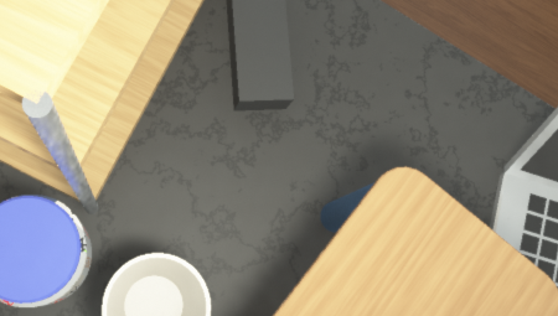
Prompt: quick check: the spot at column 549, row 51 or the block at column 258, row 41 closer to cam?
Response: the block at column 258, row 41

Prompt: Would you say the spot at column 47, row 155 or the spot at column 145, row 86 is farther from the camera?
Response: the spot at column 145, row 86

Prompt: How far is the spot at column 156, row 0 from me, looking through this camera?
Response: 0.474m

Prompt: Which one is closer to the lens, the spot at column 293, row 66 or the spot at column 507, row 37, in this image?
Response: the spot at column 293, row 66

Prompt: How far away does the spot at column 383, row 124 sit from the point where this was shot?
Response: 0.697m

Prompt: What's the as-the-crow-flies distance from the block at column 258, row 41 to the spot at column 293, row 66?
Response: 0.055m

